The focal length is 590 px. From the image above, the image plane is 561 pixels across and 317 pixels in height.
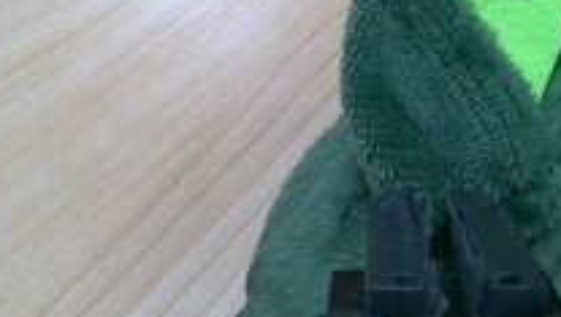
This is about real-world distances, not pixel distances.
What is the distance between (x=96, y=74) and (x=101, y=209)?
6.0 cm

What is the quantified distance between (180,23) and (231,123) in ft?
0.18

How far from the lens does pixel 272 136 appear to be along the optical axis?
0.704 ft

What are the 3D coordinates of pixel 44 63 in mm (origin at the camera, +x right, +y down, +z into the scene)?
(-90, -36, 248)

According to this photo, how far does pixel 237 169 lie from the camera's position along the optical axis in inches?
8.26

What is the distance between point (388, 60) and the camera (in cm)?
11.6

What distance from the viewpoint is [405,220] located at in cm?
9.1

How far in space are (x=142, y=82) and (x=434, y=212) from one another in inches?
6.35

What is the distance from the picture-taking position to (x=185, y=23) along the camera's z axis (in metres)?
0.25

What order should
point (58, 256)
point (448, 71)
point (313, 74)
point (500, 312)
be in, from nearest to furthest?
point (500, 312) → point (448, 71) → point (58, 256) → point (313, 74)

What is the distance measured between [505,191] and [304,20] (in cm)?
15.8

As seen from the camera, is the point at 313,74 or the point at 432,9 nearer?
the point at 432,9

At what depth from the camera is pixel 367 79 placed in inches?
4.57

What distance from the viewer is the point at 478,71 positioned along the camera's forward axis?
4.15 inches

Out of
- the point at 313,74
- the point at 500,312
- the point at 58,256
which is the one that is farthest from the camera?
the point at 313,74

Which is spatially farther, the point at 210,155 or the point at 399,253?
the point at 210,155

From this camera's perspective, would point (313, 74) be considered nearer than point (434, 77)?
No

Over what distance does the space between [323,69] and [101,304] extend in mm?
114

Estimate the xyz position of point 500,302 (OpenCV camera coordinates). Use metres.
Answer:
(0.028, 0.018, 0.071)

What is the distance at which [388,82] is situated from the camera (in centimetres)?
11.5

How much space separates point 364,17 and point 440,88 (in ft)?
0.07

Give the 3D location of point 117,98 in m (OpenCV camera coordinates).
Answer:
(-0.059, -0.022, 0.234)

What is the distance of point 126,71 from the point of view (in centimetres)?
24.0
